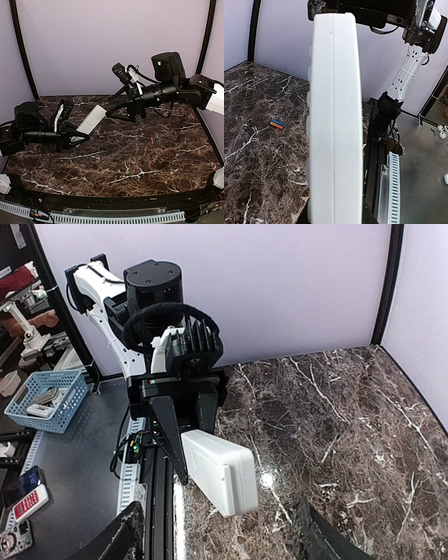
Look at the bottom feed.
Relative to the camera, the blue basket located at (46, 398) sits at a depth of 0.688 m.
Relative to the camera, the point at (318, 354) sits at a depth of 0.706 m.
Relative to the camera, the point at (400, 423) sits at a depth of 0.483 m.
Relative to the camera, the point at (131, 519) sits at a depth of 0.074 m.
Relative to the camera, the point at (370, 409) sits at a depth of 0.533 m.
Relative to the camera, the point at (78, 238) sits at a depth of 0.453 m.
